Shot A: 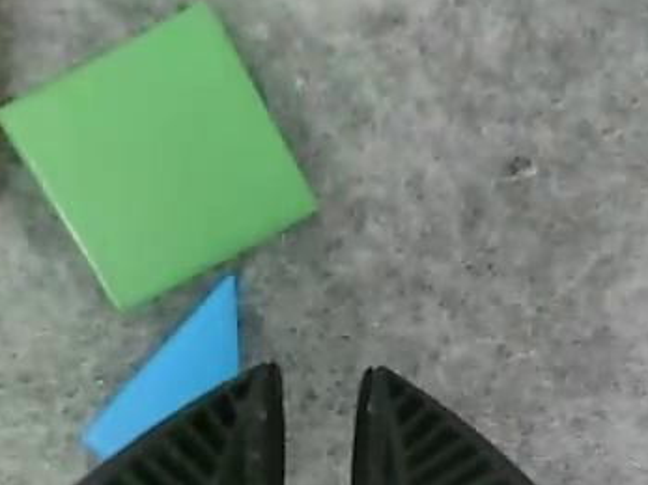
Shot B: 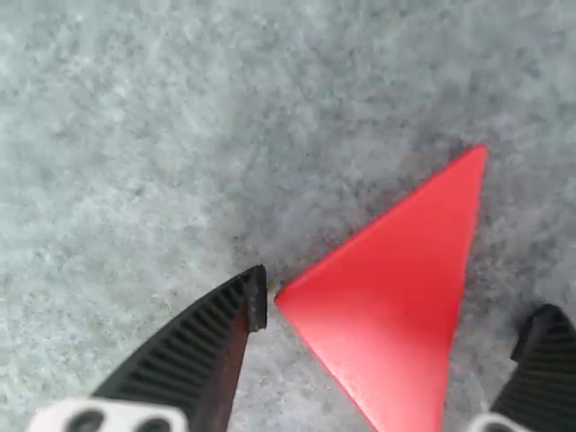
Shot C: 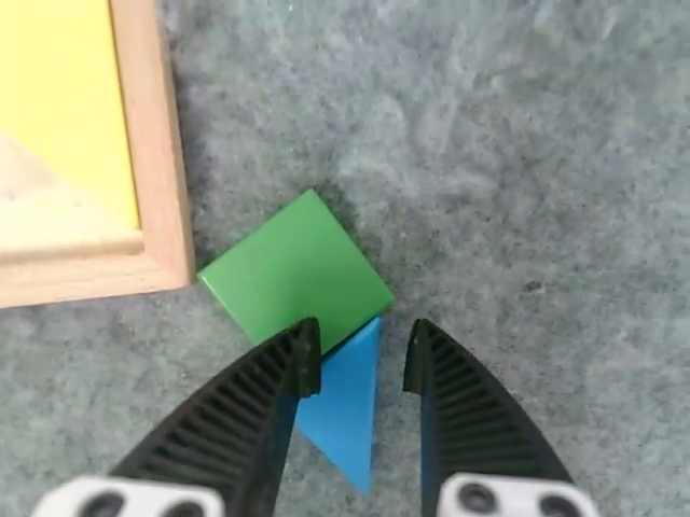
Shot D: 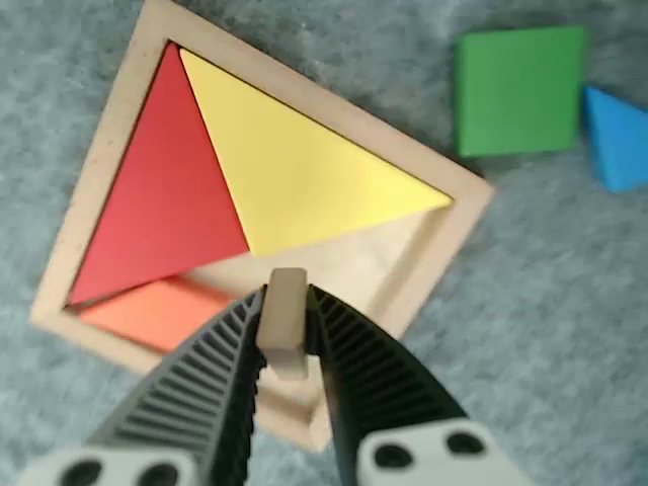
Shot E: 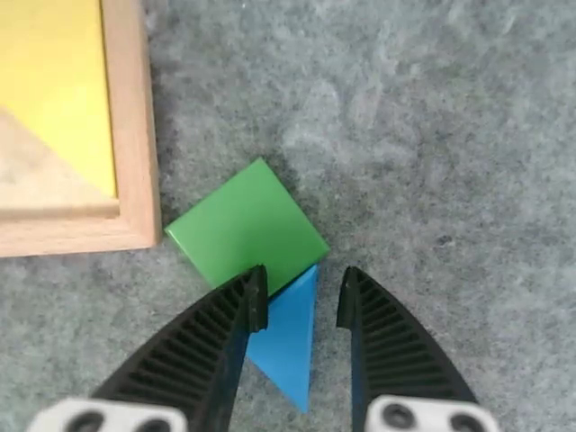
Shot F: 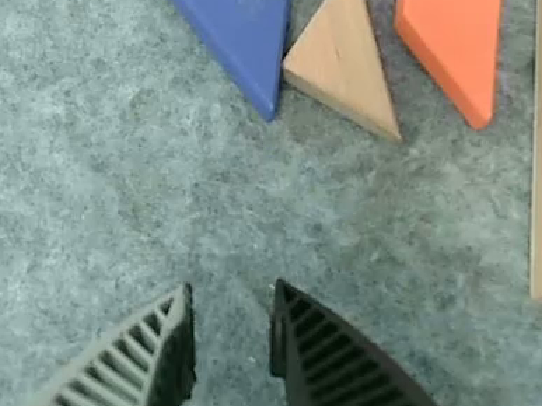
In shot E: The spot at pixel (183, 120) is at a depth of 12.4 cm.
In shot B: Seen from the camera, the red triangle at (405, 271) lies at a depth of 10.5 cm.
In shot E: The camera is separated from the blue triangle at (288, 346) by 12.5 cm.
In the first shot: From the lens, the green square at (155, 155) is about 12.8 cm away.
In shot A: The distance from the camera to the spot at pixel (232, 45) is 13.6 cm.
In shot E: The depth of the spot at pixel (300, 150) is 12.7 cm.
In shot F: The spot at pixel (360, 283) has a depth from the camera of 15.2 cm.
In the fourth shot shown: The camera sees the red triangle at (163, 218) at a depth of 15.3 cm.
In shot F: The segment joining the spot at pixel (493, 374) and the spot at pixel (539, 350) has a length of 1.3 cm.
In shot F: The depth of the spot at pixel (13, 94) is 16.0 cm.
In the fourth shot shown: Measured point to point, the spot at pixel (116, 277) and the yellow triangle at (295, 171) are 7.3 cm apart.
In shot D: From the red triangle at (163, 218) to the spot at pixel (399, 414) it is 10.4 cm.
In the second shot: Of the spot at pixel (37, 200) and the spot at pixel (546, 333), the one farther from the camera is the spot at pixel (37, 200).
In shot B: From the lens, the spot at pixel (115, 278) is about 12.8 cm away.
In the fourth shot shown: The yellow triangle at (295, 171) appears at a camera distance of 14.7 cm.
